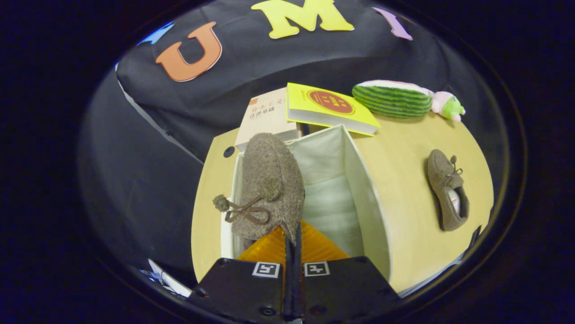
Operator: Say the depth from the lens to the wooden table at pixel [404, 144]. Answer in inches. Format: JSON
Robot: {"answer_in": 12.4}
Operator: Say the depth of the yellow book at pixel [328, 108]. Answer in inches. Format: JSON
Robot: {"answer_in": 12.5}
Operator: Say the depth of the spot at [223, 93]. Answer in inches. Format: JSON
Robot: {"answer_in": 19.8}
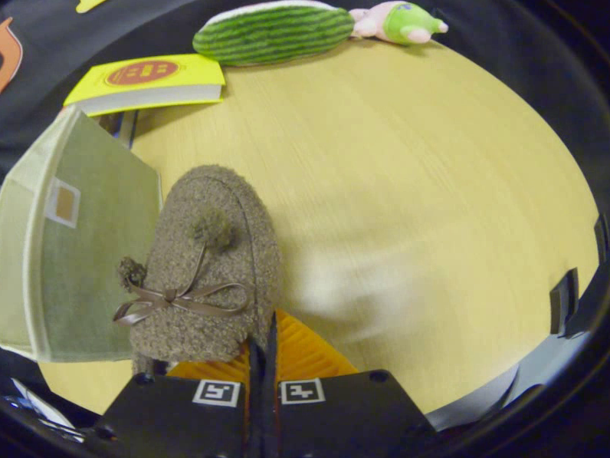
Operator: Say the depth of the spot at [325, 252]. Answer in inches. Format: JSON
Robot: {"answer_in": 8.9}
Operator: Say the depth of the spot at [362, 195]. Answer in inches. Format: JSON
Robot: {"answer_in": 9.6}
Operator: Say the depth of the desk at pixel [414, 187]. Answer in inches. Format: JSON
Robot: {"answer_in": 9.5}
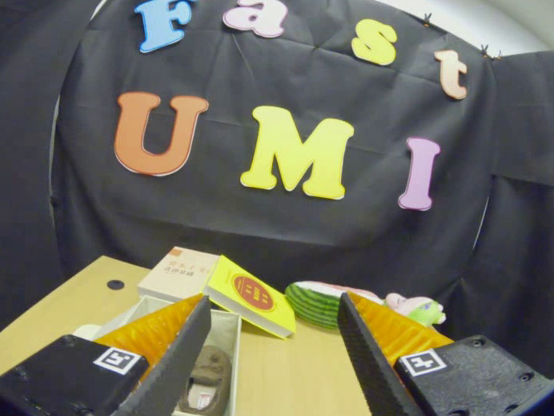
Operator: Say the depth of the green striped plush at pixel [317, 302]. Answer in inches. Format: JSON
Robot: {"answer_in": 24.2}
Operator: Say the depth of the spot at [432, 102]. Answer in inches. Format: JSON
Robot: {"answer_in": 31.2}
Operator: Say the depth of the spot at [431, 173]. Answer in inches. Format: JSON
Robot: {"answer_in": 33.0}
